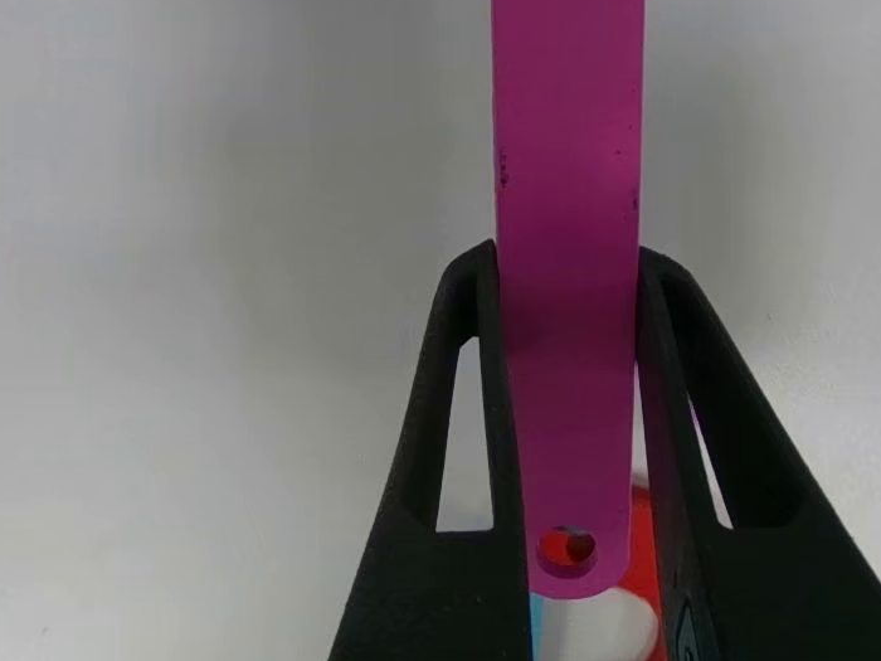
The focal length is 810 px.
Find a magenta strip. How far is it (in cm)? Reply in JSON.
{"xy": [566, 113], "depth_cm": 10.7}
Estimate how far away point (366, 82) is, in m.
0.15
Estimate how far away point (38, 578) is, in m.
0.17
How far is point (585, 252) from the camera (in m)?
0.11
